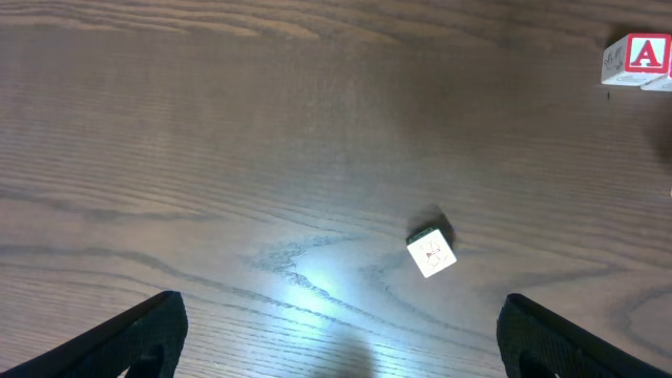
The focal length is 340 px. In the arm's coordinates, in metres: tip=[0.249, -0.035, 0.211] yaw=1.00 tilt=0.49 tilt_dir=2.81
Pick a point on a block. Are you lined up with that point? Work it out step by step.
Block: pixel (635, 58)
Going straight down, the gripper lands at: (368, 229)
Offset right in the image: about 0.203 m
Offset up in the image: about 0.137 m
Image right, in the arm's axes = (cos(yaw), sin(yaw)) = (cos(1.00), sin(1.00)) = (0.540, 0.841)
Image up, in the arm's axes = (-sin(yaw), cos(yaw)) = (-0.841, 0.540)
Move = offset right * image right + offset up * image up = 0.203 * (0.540, 0.841) + 0.137 * (-0.841, 0.540) = (-0.006, 0.245) m
Goal = tip + move = (0.249, -0.035) + (-0.006, 0.245) = (0.243, 0.210) m
Length of the move = sqrt((-0.006)^2 + 0.245^2) = 0.245 m
Lined up (within 0.02 m)? 0.245 >= 0.02, so no
